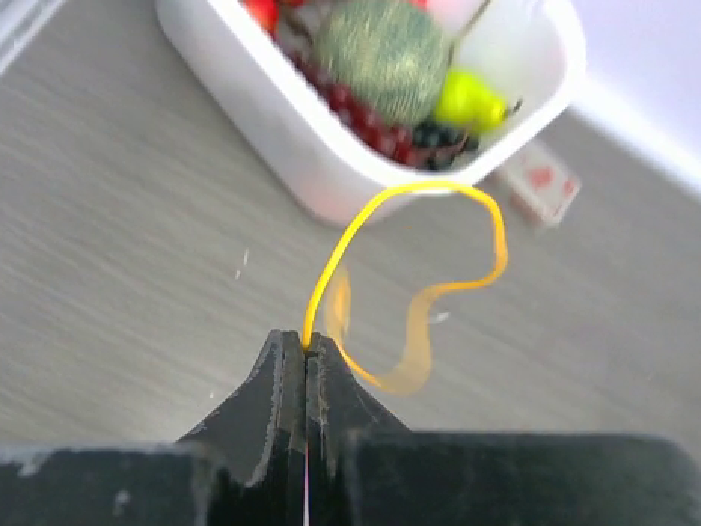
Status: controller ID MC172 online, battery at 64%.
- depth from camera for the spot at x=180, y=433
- 16.9 in
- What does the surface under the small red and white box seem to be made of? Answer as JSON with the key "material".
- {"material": "wood or wood-effect laminate"}
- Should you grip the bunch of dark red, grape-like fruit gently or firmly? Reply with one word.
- Gently
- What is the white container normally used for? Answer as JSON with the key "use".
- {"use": "holding and storing items"}
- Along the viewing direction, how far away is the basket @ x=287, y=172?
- 19.4 in
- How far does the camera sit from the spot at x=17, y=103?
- 18.1 in
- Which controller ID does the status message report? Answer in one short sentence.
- The controller ID is MC172.
